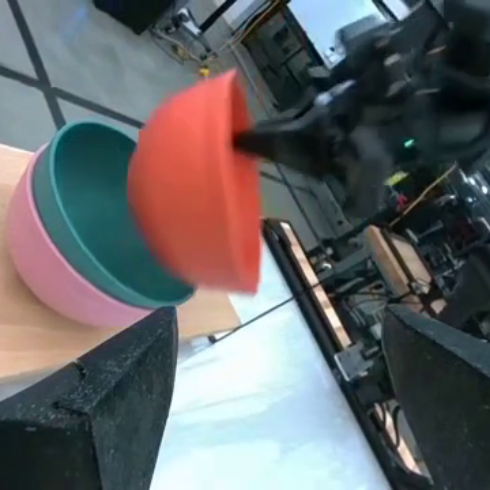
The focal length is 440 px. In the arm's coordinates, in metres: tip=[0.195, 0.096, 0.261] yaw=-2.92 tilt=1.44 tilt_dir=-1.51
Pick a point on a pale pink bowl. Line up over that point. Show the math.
Pale pink bowl: at (46, 259)
Going straight down, the gripper lands: left of the image
Error right in the image ≈ -0.029 m, ignoring height (the point only appears right of the landing spot because of the viewpoint)
Error up in the image ≈ 0.107 m
Image right, in the arm's axes = (cos(yaw), sin(yaw)) = (cos(-2.92), sin(-2.92)) = (-0.976, -0.220)
Image up, in the arm's axes = (-sin(yaw), cos(yaw)) = (0.220, -0.976)
Move = error right · image right + error up · image up = -0.029 · (-0.976, -0.220) + 0.107 · (0.220, -0.976) = (0.052, -0.098) m
Goal = tip + move = (0.195, 0.096) + (0.052, -0.098) = (0.247, -0.002) m
Distance to move = √(0.052² + (-0.098)²) = 0.111 m
Already lined up (within 0.02 m)? 0.111 ≥ 0.02, so no
